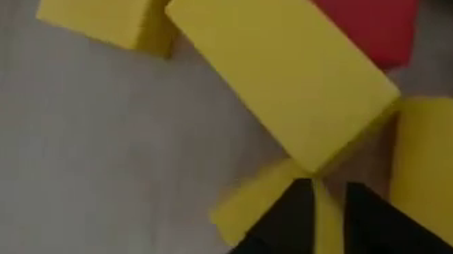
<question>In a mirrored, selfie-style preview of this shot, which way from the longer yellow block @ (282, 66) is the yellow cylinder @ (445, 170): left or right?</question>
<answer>left</answer>
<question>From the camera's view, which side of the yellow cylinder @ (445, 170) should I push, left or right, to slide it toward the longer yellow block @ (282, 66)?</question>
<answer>right</answer>
